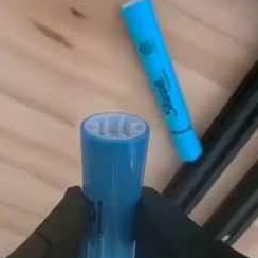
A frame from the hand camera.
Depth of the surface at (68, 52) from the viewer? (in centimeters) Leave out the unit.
22.2
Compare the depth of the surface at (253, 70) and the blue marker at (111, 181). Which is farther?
surface at (253, 70)
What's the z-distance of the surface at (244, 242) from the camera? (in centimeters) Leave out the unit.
33.3
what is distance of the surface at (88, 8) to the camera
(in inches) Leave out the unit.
8.4
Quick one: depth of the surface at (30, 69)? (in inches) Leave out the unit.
8.7
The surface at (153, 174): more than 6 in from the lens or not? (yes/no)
yes
